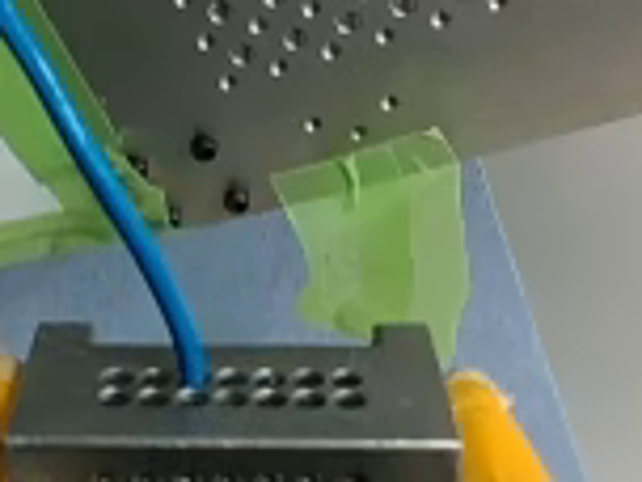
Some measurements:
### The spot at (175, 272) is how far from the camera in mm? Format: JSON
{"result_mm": 658}

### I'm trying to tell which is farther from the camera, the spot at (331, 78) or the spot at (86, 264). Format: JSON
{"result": "spot at (86, 264)"}

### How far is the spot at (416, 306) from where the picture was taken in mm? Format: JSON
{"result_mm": 491}

